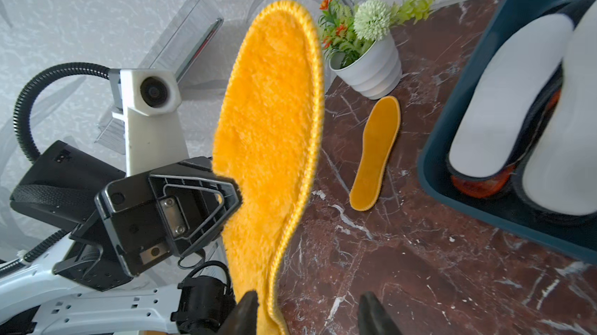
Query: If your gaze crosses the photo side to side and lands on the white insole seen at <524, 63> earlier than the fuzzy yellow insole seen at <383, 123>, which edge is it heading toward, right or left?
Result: left
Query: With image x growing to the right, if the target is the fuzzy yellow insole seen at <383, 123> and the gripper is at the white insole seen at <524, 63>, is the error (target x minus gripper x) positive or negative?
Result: negative
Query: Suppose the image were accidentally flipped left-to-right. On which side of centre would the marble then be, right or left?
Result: left
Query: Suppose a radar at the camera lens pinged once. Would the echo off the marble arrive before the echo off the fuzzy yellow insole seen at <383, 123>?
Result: yes
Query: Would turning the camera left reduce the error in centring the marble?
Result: no
